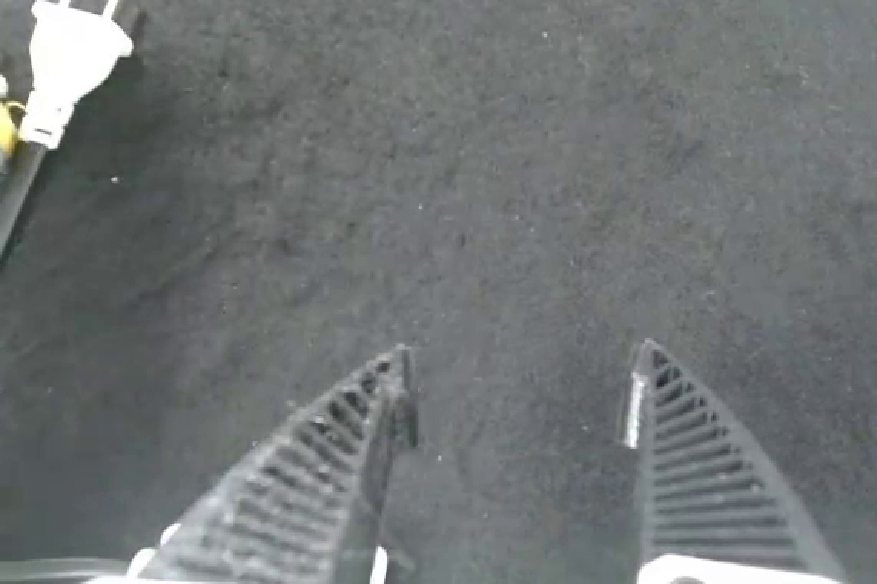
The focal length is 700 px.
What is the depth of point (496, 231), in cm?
19.5
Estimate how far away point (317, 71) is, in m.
0.21
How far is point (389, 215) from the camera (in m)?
0.20
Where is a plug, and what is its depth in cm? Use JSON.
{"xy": [77, 43], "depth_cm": 19.5}
